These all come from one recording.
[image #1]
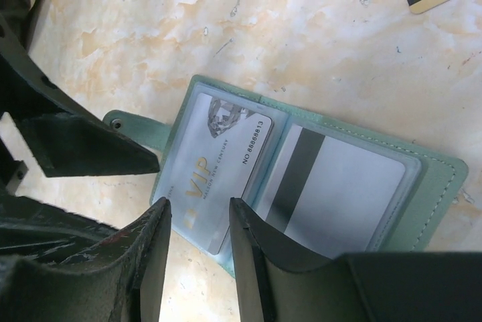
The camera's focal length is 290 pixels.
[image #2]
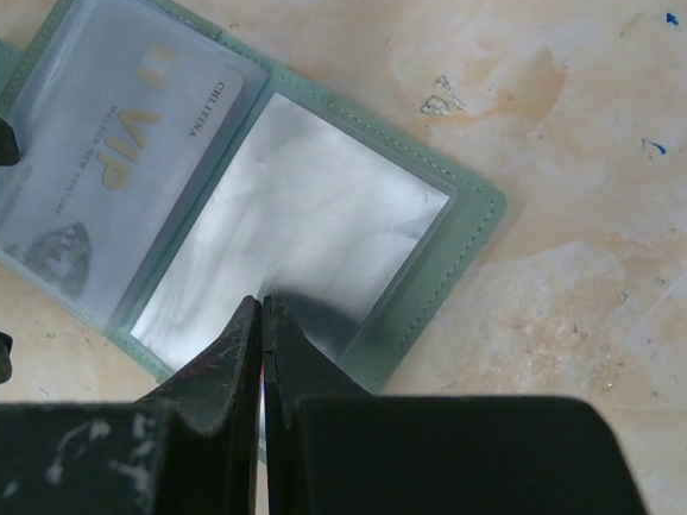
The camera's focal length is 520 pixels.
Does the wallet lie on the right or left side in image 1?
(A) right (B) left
(A)

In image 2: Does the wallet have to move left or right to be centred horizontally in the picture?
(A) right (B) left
(A)

